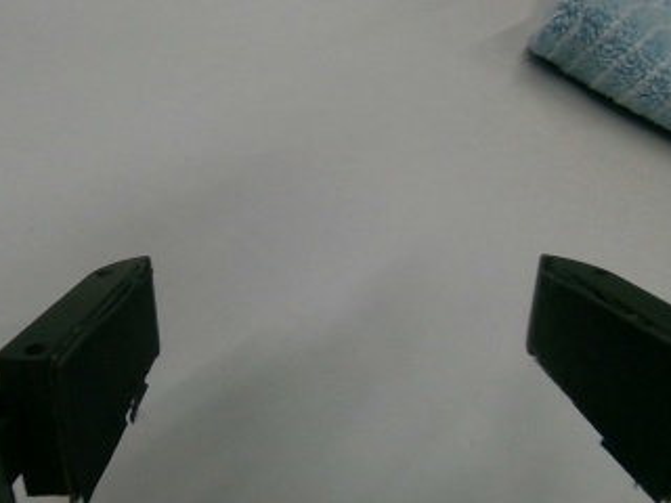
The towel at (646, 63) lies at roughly 8.1 in from the camera.
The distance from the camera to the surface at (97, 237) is 5.6 in.
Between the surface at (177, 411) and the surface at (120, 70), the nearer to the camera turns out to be the surface at (177, 411).
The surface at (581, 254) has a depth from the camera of 6.6 in.
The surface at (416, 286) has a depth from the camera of 5.9 in.
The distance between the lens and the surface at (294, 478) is 4.4 in.
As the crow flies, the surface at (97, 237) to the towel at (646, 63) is 9.1 in.
